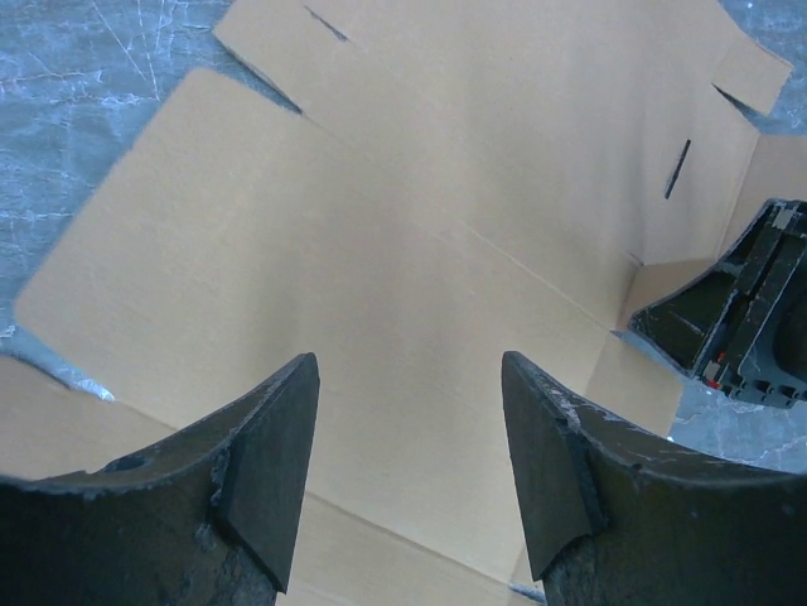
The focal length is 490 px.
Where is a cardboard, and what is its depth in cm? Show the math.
Position in the image: (460, 207)
Opposite edges: (191, 73), (668, 426)
Size in the image = sqrt((668 - 191)^2 + (426 - 73)^2) = 593 px
Real size ≈ 38.6 cm
Distance = focal length * real size / size in the image = 490 * 38.6 / 593 = 31.9 cm
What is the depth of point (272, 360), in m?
0.263
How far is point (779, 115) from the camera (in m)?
0.444
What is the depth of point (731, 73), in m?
0.425
